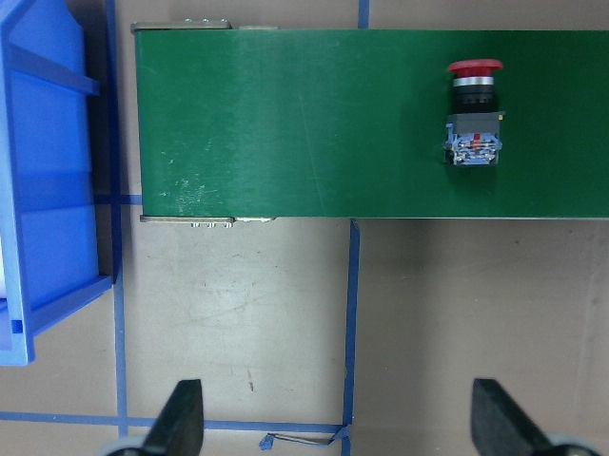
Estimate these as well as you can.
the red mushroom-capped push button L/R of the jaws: Right
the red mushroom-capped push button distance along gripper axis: 204mm
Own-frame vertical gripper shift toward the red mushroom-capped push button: Up
